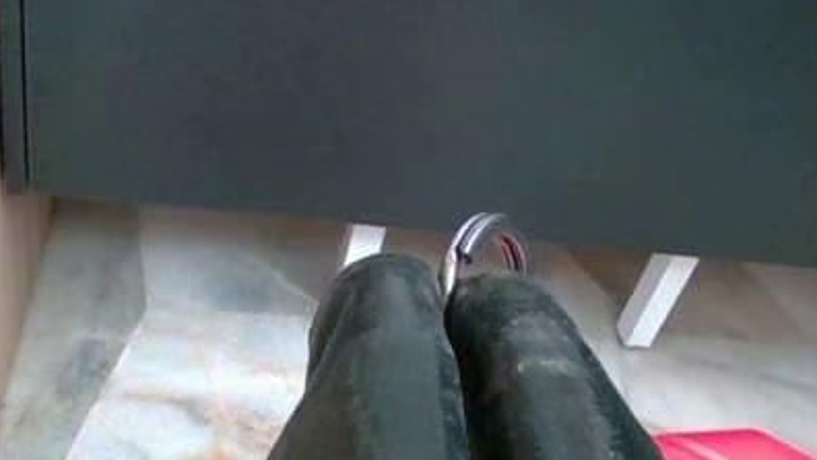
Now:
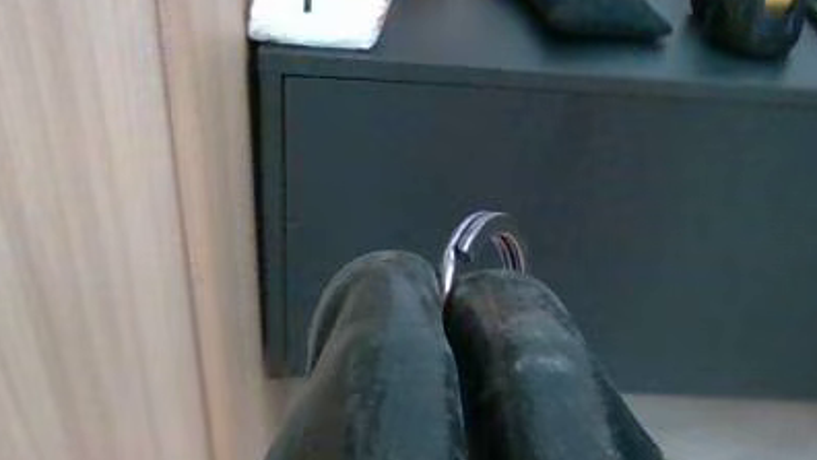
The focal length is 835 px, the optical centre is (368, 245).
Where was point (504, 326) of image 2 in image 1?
on the gripper
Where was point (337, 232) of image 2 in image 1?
[82, 3]
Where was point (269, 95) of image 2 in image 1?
out of view
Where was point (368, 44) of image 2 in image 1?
out of view
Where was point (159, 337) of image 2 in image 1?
out of view
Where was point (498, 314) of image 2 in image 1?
on the gripper
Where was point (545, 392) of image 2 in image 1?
on the gripper
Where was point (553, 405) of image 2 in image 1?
on the gripper
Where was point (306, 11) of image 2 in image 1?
out of view
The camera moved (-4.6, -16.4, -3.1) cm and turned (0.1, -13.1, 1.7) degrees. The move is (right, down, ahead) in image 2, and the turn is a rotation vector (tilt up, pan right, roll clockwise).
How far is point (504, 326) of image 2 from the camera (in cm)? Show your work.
Same point in image 1: it moves with the camera, so can't triangulate
Depth by eye ~ 7.7 cm
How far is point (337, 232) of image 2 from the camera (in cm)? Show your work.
Same point in image 1: (82, 3)
Lens distortion: small
Without the rotation = (82, 3) rotated by (-0.1, 13.1, -1.7) degrees = (277, 22)
Parallax in y = 22 - 232 = -210 px
Pixels from centre = 22 - 245 = -223 px
Depth = (focal length * move down - pixels from centre * move ahead) / parallax = (835 * (-16.4) - (-223) * (-3.1)) / (-210) = (-13694 - 691.3) / (-210) = -14385.3 / (-210) = 68.5 cm
